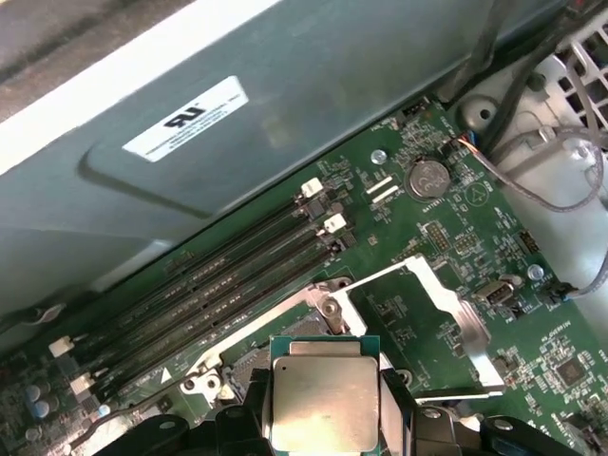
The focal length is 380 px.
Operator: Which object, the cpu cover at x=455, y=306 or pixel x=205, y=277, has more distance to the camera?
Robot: pixel x=205, y=277
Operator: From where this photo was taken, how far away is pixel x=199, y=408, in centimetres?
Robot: about 19.2 cm
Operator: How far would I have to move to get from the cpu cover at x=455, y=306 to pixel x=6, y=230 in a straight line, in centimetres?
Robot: about 14.0 cm
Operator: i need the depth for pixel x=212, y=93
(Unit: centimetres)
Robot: about 8.5 cm
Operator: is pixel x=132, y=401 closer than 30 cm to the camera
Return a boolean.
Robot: true
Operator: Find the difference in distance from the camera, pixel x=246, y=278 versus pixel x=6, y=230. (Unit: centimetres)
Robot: about 10.2 cm
